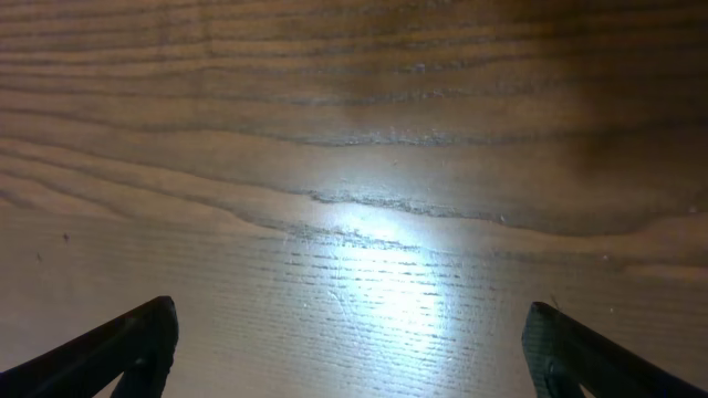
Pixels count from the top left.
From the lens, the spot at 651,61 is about 11.1 centimeters away.
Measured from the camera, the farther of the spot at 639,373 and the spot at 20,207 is the spot at 20,207.
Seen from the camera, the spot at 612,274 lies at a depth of 13.7 centimeters.
